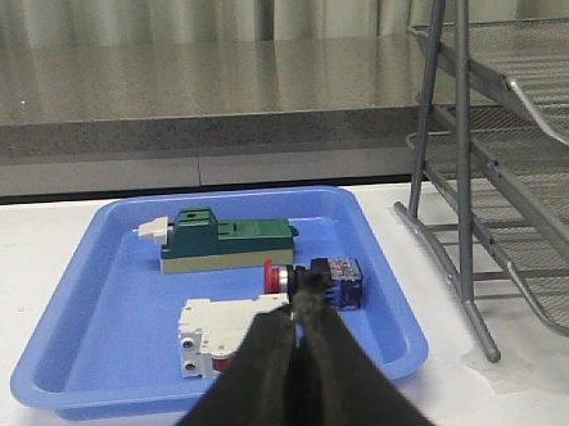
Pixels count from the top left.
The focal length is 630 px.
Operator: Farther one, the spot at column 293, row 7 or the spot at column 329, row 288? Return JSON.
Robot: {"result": "spot at column 293, row 7"}
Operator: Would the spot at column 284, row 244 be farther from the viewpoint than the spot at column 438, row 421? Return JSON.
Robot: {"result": true}
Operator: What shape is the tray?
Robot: It is a rectangle with rounded corners.
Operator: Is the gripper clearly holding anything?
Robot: No, only a dark, blurry shape shows at the bottom centre, with nothing clearly held.
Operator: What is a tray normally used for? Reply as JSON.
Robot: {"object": "tray", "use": "holding or carrying items"}
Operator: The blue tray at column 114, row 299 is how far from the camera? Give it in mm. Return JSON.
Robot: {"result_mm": 531}
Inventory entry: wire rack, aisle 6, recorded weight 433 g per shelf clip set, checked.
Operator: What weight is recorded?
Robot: 433 g per shelf clip set
